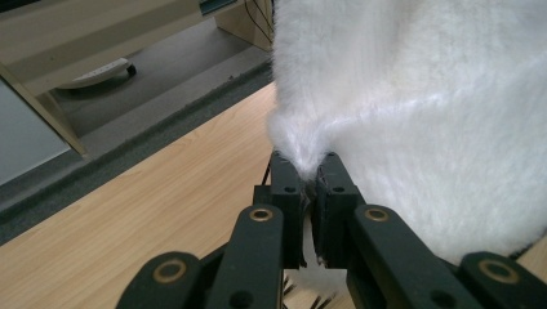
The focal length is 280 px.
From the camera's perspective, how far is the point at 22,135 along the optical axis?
107.2cm

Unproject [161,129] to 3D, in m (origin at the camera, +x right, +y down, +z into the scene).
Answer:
(-0.542, -0.123, 1.352)

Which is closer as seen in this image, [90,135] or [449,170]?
[449,170]

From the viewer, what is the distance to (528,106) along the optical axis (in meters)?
0.11

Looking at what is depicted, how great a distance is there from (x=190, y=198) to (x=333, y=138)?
292mm

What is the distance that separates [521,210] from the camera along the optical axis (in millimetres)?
125

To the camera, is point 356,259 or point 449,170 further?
point 449,170

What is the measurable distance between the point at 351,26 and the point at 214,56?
177.4 centimetres

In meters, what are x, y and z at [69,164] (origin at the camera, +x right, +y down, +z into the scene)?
(-0.913, 0.042, 1.237)

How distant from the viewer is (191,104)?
1.44 meters

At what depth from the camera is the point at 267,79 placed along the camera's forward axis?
1.53m

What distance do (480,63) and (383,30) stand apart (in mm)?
40

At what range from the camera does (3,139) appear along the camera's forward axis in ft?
3.40

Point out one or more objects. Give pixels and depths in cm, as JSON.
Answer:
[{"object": "white beanie", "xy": [413, 110], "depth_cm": 10.6}]

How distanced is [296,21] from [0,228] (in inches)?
59.51

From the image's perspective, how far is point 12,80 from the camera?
0.97 m

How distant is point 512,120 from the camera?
0.368 feet

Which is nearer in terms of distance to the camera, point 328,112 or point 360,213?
point 360,213
